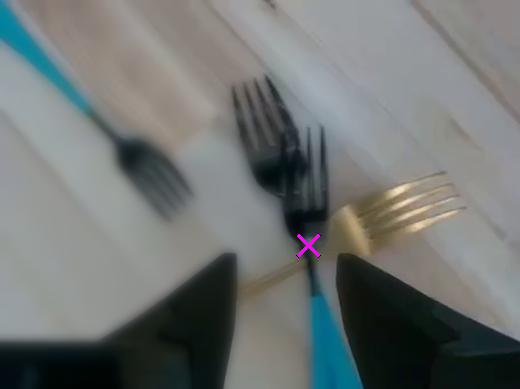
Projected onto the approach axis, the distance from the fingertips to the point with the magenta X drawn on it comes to 7 cm.
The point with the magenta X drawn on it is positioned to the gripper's right.
